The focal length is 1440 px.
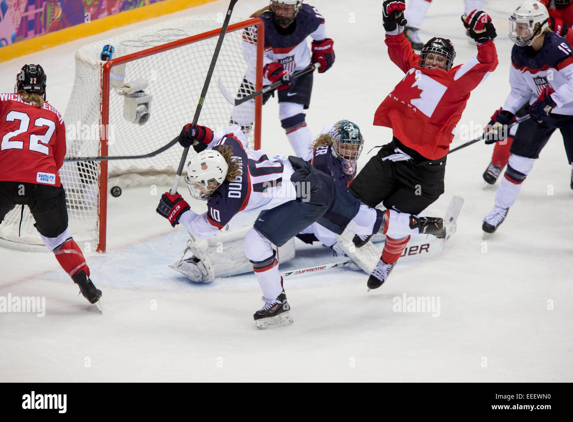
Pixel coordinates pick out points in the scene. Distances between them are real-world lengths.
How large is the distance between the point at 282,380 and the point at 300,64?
13.8ft

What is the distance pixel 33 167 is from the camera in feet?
19.8

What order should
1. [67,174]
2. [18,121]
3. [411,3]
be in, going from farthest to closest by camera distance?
[411,3] → [67,174] → [18,121]

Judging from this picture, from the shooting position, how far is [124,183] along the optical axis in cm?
949

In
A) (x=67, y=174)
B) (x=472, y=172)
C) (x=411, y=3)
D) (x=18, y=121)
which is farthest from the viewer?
(x=411, y=3)

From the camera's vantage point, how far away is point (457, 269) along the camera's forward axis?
7766 mm

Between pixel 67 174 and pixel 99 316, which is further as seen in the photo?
pixel 67 174

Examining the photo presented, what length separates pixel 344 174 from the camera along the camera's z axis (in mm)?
7469

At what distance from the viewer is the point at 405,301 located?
707cm

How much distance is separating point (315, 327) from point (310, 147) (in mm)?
1838

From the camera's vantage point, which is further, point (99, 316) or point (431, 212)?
point (431, 212)

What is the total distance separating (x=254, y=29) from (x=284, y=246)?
157 centimetres

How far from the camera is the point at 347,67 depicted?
1401 cm

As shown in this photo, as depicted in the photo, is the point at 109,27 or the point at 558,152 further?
the point at 109,27

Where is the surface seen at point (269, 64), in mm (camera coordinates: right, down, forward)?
(-106, -913, 8992)

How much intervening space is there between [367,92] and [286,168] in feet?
21.3

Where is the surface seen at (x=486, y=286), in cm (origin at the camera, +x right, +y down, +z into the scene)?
(102, 39, 738)

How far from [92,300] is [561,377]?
6.95 feet

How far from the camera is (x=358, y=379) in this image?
5.44 metres

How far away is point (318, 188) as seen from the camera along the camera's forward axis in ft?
21.0

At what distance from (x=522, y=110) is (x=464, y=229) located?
3.08 feet

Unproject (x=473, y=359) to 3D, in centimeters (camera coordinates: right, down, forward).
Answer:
(76, 60, 582)

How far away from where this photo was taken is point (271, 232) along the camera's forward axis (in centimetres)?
627
